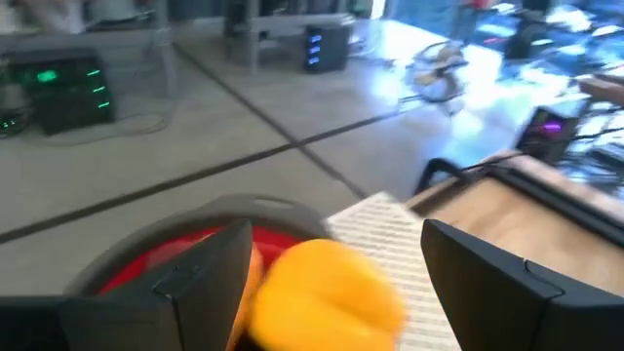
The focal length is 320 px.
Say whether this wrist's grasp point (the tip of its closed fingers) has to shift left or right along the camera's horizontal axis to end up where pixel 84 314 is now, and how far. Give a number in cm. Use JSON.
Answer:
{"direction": "left", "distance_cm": 3.7}

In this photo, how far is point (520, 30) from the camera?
140.91 inches

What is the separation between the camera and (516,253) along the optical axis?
56.2 cm

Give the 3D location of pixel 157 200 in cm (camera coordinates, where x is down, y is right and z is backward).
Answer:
(12.6, -92.7, -186.1)

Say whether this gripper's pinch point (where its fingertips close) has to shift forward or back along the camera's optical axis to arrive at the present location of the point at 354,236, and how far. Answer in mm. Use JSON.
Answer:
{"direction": "forward", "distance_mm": 263}

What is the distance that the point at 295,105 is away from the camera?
3.076 meters

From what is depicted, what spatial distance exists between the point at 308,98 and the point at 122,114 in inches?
66.55

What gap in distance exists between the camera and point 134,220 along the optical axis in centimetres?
170.9

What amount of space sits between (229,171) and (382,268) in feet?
6.321

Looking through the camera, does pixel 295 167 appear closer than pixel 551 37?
Yes

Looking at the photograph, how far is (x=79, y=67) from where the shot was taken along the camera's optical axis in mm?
2325

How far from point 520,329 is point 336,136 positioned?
264.0 cm

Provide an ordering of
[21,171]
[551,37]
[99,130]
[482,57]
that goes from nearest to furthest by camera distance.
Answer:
[21,171] < [99,130] < [551,37] < [482,57]

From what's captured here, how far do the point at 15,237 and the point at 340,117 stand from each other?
2.398 m

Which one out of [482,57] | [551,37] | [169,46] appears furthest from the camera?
[482,57]

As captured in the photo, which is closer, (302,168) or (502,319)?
(502,319)

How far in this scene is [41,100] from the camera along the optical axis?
226.8 centimetres

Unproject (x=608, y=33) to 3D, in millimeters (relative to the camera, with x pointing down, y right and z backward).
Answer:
(-1419, 2875, -3060)

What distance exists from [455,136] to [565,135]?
1064mm

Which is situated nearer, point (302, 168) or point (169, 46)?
point (302, 168)

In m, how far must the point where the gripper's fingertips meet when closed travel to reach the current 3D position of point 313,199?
1.905

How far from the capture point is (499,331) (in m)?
0.070

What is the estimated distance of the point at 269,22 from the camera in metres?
3.319

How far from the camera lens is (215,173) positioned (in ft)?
6.969

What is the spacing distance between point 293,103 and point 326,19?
123.0 cm

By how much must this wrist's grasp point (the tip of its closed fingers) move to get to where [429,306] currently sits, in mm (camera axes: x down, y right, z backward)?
(106, 103, -198)

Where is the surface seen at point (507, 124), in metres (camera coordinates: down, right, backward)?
(-0.555, 1.960, -3.179)
